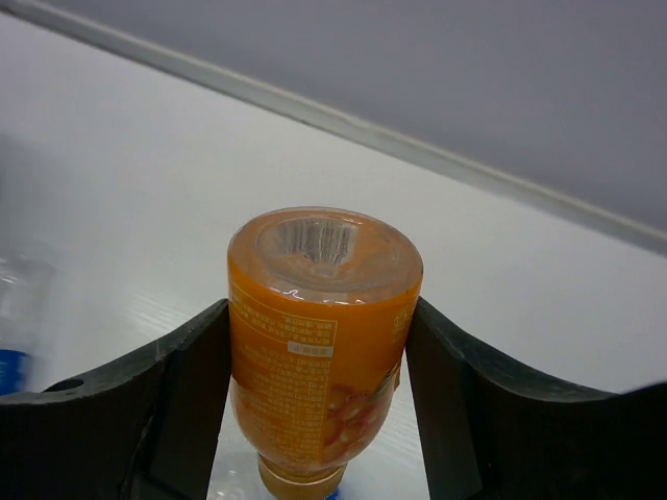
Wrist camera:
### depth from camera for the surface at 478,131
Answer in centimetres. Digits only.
46.8

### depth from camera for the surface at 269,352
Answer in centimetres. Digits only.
11.4

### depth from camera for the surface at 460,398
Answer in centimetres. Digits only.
8.0

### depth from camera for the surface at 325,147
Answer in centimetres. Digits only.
52.4

